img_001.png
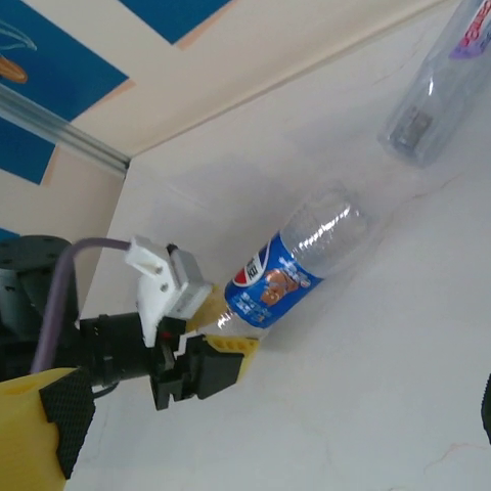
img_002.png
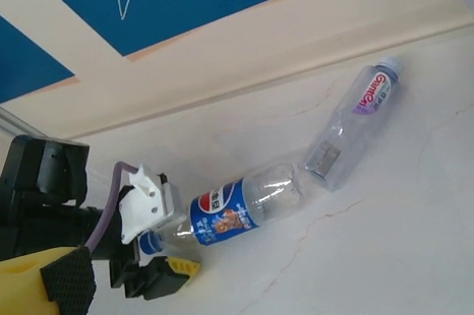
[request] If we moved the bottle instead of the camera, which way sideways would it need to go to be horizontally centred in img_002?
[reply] left
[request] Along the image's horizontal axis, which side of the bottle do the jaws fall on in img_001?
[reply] left
